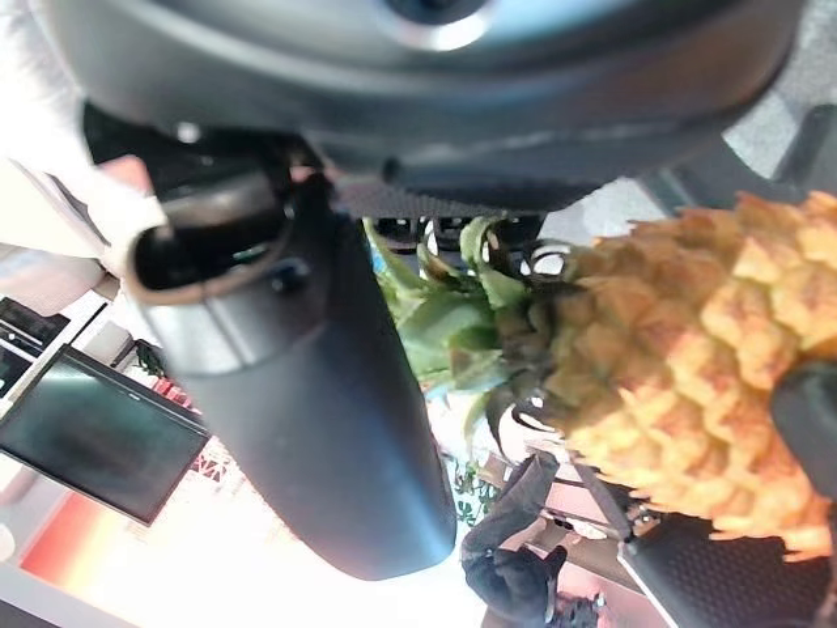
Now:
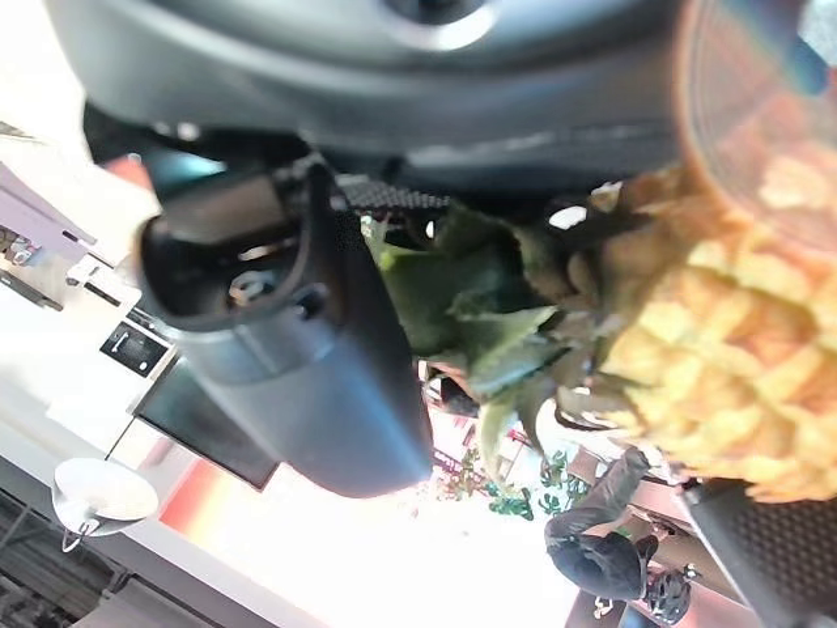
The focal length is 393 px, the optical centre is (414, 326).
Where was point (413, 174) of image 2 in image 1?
on the gripper
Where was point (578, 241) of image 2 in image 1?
moved
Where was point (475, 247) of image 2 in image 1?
moved
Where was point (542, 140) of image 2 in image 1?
on the gripper
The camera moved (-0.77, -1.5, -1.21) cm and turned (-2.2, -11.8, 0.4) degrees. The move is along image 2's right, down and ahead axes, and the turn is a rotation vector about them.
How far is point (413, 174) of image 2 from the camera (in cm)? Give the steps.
Same point in image 1: it moves with the camera, so can't triangulate
Estimated depth ≈ 6.0 cm
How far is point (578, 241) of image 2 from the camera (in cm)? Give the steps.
Same point in image 1: it moved, so can't triangulate
Estimated depth ≈ 8.4 cm
